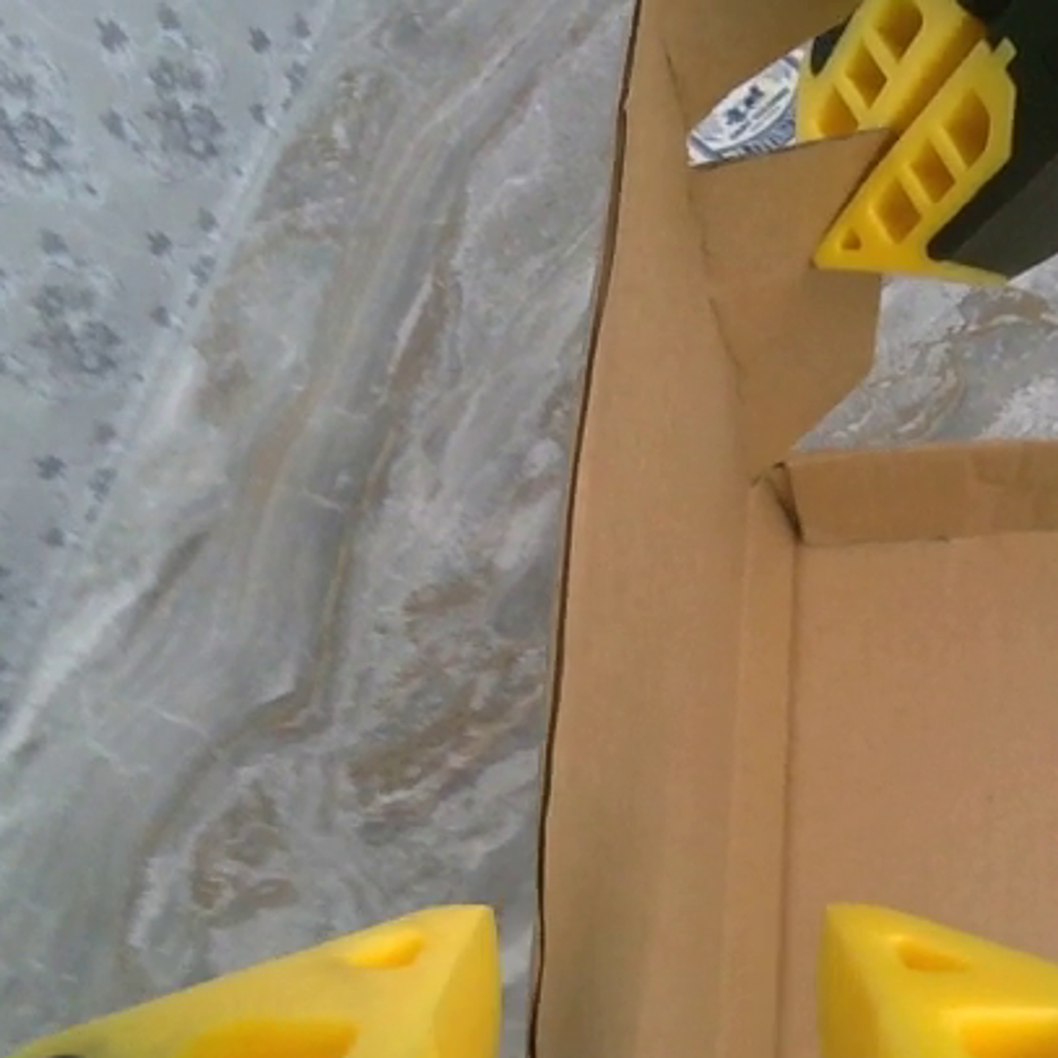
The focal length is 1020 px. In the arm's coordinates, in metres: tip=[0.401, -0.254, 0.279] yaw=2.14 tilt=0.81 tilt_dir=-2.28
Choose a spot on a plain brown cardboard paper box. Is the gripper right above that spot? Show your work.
Plain brown cardboard paper box: pixel (1035, 695)
Going straight down, the gripper lands at: (884, 928)
Gap right in the image ≈ 0.054 m
Gap up in the image ≈ 0.073 m
Image right, in the arm's axes = (cos(yaw), sin(yaw)) = (cos(2.14), sin(2.14)) = (-0.539, 0.842)
Image up, in the arm's axes = (-sin(yaw), cos(yaw)) = (-0.842, -0.539)
Move = gap right × image right + gap up × image up = 0.054 × (-0.539, 0.842) + 0.073 × (-0.842, -0.539) = (-0.091, 0.006) m
Goal = tip + move = (0.401, -0.254) + (-0.091, 0.006) = (0.310, -0.248) m
Distance to move = √((-0.091)² + 0.006²) = 0.091 m
Lined up (within 0.02 m)? 0.091 ≥ 0.02, so no
